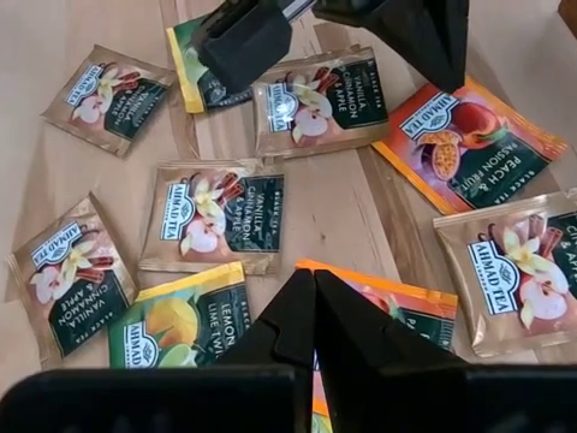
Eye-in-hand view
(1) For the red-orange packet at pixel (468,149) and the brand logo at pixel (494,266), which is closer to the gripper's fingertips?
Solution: the brand logo
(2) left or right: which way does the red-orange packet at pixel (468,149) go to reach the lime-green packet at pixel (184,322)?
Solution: left
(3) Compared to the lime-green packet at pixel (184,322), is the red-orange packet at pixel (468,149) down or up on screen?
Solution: up
